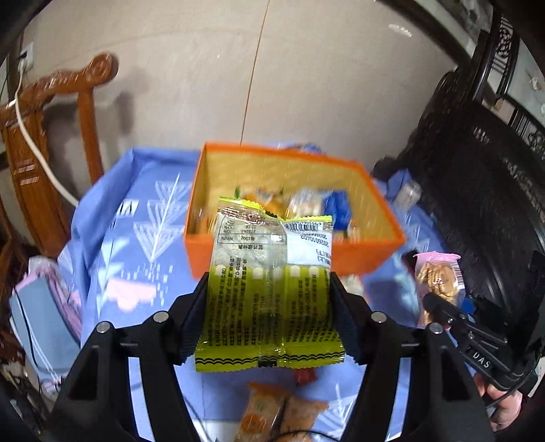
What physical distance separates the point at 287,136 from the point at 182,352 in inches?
20.66

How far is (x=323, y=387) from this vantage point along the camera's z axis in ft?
0.76

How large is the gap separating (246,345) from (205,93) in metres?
0.47

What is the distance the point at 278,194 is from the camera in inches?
18.10

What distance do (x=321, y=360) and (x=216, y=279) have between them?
7.1 centimetres

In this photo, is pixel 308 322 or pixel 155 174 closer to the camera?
pixel 308 322

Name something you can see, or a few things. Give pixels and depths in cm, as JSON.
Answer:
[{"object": "blue cloth", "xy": [112, 238], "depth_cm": 32.0}, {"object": "green packet", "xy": [271, 289], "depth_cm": 10.2}]

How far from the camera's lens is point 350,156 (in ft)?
1.89

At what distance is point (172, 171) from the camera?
45.2 cm

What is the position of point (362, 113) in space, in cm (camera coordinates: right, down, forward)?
(25.0, -29.6, 46.4)

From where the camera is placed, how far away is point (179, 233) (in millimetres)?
357

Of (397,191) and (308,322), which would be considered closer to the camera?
(308,322)

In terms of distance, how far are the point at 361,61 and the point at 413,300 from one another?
1.821ft

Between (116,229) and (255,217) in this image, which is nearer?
(255,217)

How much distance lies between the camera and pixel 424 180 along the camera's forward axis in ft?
1.73

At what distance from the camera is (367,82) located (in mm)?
393

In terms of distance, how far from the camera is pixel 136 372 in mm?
191

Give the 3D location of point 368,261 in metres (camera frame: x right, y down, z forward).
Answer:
(0.169, 0.064, 0.324)
